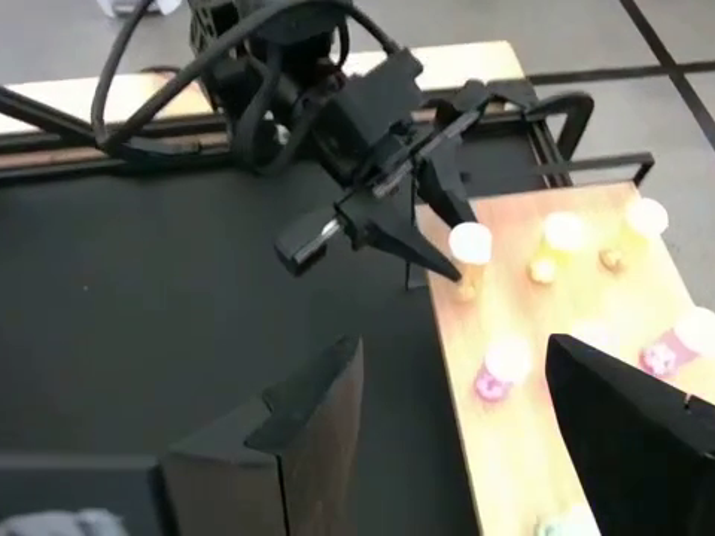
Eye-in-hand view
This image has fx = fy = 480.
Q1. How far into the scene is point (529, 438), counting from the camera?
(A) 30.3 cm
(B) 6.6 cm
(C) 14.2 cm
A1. A

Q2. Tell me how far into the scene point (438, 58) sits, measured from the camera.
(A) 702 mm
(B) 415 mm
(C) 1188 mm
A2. A

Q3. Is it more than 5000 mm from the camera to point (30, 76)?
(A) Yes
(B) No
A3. B

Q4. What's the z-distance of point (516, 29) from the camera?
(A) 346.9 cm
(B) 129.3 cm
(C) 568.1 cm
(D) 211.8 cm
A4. D

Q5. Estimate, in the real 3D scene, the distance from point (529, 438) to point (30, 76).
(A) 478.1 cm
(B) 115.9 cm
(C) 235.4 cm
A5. C

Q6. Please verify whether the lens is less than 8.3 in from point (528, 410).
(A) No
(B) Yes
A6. A

